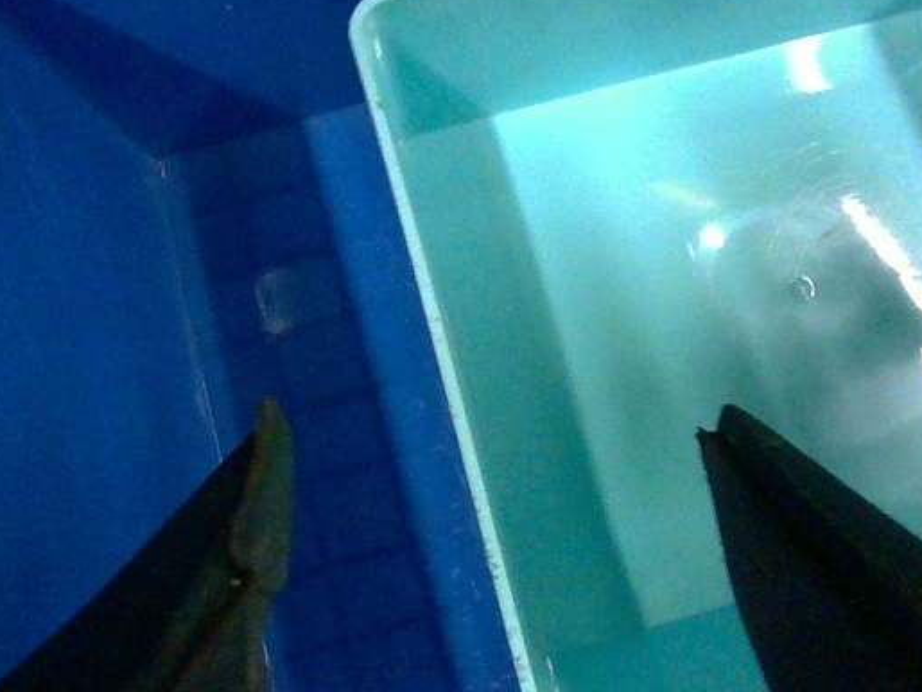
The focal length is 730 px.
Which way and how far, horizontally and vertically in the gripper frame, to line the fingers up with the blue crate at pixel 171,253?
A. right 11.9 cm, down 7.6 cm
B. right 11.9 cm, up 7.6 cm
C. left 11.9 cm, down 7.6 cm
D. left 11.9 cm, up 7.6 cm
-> C. left 11.9 cm, down 7.6 cm
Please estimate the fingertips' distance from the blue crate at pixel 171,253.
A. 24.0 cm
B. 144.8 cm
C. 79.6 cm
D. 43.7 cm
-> A. 24.0 cm
